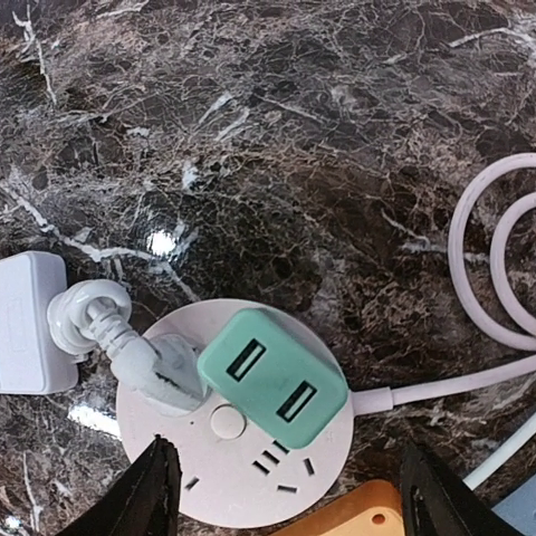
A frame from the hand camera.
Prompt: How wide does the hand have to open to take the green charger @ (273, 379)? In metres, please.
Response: About 0.026 metres.

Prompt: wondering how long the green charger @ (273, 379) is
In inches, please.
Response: Around 1.5 inches, longest side.

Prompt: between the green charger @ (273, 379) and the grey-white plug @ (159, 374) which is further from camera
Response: The grey-white plug is further away.

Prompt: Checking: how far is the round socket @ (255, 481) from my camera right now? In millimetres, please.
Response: I'd estimate 139 millimetres.

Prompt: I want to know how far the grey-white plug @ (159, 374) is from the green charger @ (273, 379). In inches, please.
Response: Around 1.9 inches, point to point.

